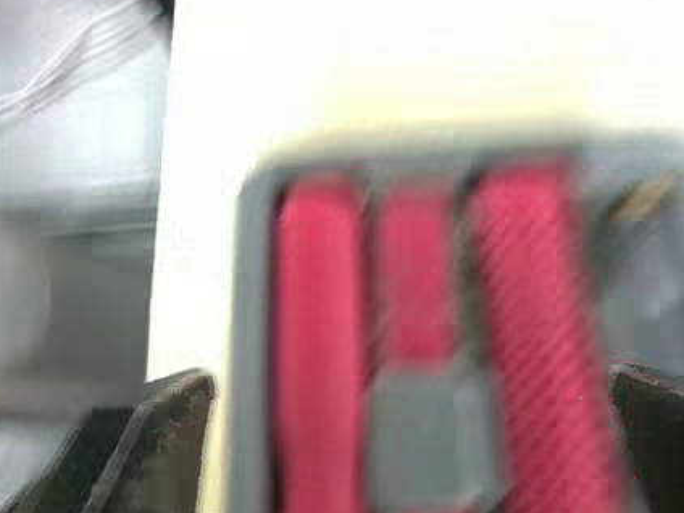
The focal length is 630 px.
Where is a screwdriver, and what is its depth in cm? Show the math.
Position in the image: (320, 236)
Opposite edges: (278, 458), (362, 456)
Size in pixels = √((362 − 278)² + (458 − 456)²) = 84 px
Actual size ≈ 1.8 cm
Depth = focal length × actual size ÷ size in pixels = 630 × 1.8 ÷ 84 = 13.5 cm
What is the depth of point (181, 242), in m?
0.178
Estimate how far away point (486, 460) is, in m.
0.135
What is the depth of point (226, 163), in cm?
18.6
